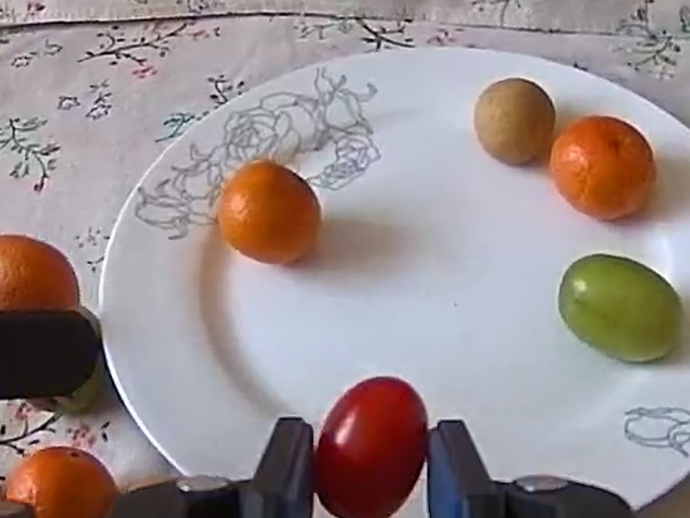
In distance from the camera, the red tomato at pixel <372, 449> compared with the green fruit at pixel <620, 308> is closer.
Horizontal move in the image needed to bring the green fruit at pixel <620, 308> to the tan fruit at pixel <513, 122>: left.
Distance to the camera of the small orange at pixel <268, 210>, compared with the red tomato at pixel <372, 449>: farther.
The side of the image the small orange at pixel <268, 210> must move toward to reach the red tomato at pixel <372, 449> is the right.
